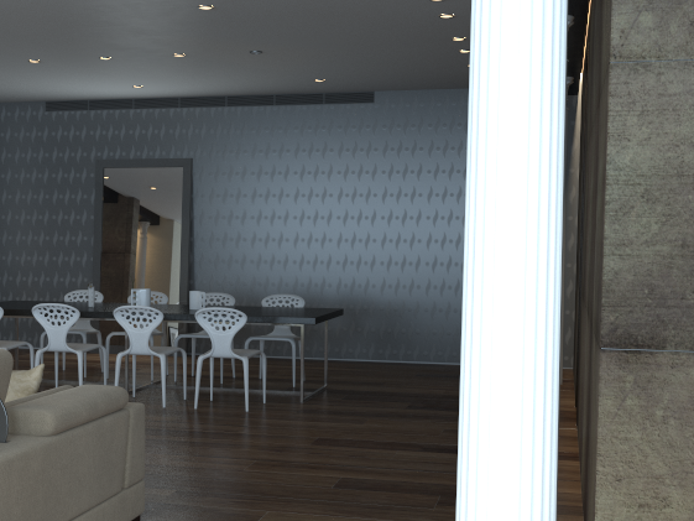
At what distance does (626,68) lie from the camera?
3.96 m

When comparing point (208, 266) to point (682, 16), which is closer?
point (682, 16)

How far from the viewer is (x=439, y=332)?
12.2 metres

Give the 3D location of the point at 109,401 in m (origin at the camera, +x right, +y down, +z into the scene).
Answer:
(-1.05, 0.63, 4.78)

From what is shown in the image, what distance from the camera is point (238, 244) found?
12.6m

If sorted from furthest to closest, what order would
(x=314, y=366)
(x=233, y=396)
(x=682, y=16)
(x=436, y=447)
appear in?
(x=314, y=366) > (x=233, y=396) > (x=436, y=447) > (x=682, y=16)

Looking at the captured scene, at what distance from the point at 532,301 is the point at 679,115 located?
224 cm

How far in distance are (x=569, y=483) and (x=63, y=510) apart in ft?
10.4

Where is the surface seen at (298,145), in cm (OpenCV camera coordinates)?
(-55, -129, 1248)

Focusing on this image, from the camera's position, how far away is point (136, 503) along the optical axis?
5.10m

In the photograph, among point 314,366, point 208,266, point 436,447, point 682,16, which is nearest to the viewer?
point 682,16

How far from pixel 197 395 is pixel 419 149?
4.64 m

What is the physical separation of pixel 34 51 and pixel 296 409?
389 cm

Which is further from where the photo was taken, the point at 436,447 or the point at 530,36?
the point at 436,447

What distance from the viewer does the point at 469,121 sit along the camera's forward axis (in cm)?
199

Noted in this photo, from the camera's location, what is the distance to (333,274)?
12436 millimetres

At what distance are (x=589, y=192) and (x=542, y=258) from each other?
472 centimetres

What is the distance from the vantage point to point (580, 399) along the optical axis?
7.16m

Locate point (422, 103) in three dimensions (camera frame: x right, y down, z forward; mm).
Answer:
(810, -1706, 12214)

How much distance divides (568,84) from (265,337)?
3.70m

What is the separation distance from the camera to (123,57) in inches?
390

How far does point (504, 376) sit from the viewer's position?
1926 mm
